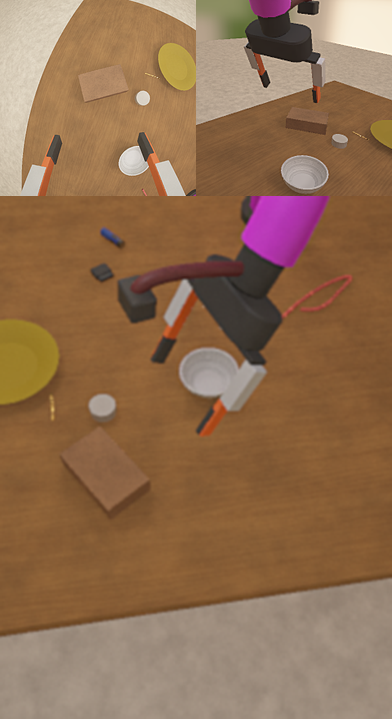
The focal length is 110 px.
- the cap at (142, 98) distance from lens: 27 centimetres
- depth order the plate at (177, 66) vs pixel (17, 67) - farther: pixel (17, 67)
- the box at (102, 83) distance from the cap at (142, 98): 11 centimetres
